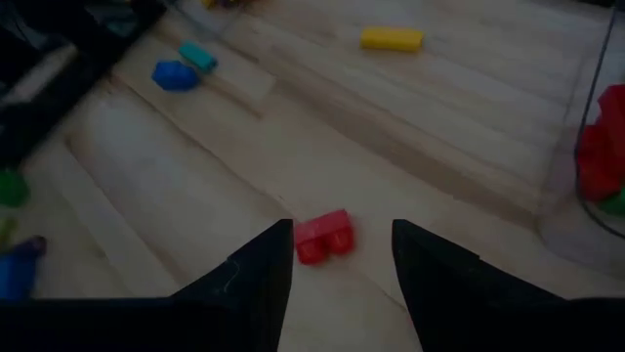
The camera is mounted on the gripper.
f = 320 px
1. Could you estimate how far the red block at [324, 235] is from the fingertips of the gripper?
19.7cm
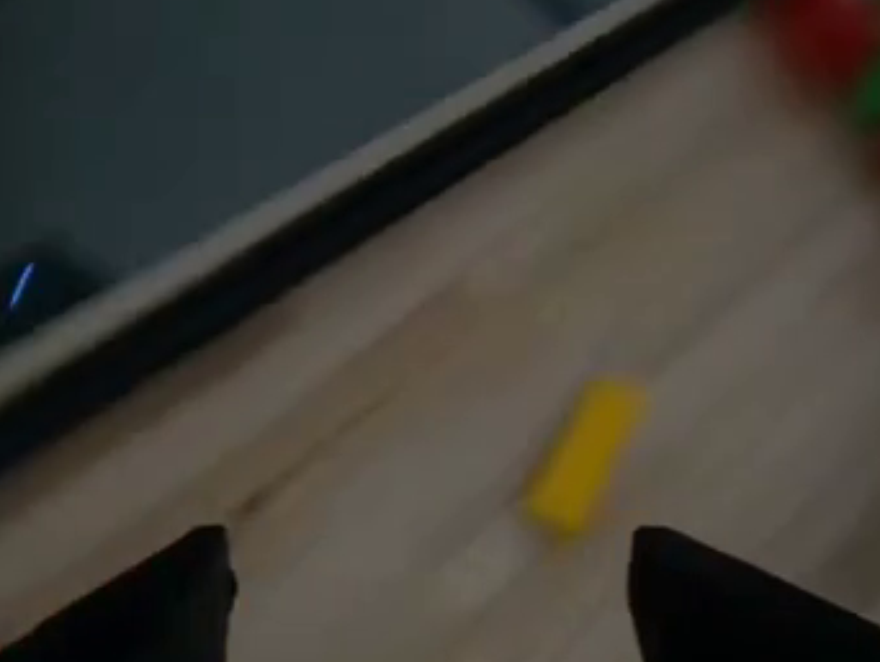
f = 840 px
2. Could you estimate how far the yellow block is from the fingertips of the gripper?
25.9cm
